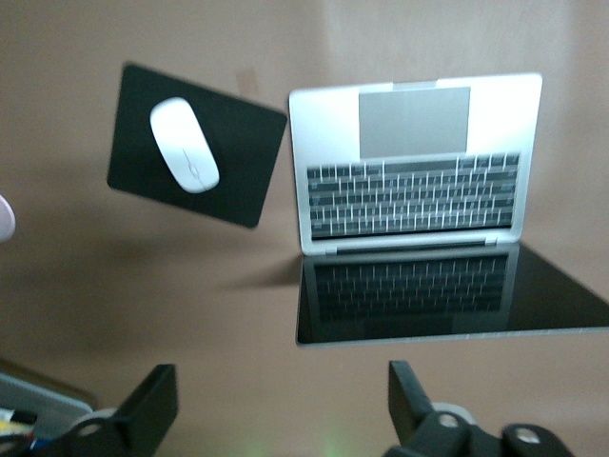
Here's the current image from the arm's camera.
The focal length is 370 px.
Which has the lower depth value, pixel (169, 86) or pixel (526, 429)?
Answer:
pixel (526, 429)
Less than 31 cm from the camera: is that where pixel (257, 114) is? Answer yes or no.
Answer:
no
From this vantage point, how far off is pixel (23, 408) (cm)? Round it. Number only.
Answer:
58
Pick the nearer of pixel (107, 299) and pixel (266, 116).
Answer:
pixel (266, 116)
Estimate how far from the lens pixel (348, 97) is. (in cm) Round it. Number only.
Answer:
44
